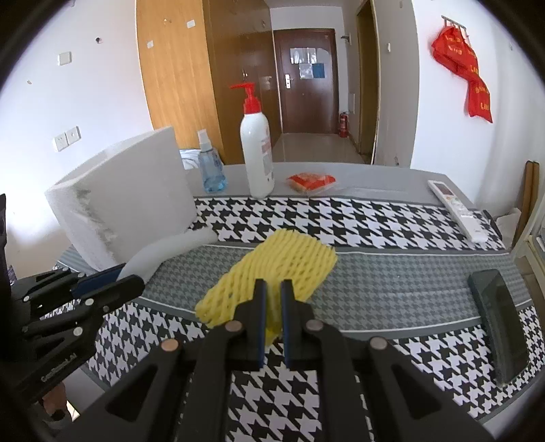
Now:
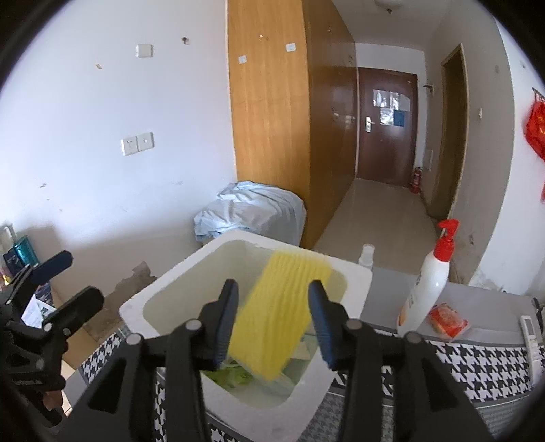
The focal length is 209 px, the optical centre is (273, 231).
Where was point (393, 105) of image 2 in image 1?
[311, 59]
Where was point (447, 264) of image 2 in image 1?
[256, 114]
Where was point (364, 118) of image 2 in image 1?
[283, 77]
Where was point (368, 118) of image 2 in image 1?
[287, 75]
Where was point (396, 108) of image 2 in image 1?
[314, 61]
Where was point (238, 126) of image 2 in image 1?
[152, 104]
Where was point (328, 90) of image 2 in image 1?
[235, 55]
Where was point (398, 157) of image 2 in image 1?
[322, 107]
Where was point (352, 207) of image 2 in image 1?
[278, 159]
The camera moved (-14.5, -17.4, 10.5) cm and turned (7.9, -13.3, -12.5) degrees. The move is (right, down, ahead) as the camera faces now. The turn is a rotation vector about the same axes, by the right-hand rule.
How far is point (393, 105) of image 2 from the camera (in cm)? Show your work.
Match in image 1: (311, 59)
Lens distortion: too large to triangulate
Depth by eye ≈ 251.2 cm
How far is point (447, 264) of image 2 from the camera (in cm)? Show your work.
Match in image 1: (256, 114)
Lens distortion: too large to triangulate
Depth by eye ≈ 19.5 cm
